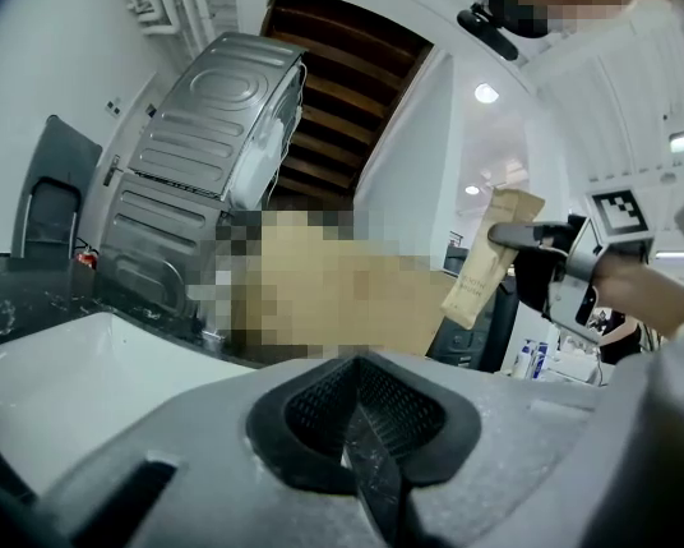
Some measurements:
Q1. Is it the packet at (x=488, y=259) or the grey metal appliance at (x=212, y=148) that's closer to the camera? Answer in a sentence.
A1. Of the two, the packet at (x=488, y=259) and the grey metal appliance at (x=212, y=148), the one nearest the camera is the packet.

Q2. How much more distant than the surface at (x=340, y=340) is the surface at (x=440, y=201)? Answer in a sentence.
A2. In this image, the surface at (x=440, y=201) is behind the surface at (x=340, y=340) by roughly 27.5 cm.

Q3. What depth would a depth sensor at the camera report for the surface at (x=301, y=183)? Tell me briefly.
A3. The surface at (x=301, y=183) sits 209.5 cm from the camera.

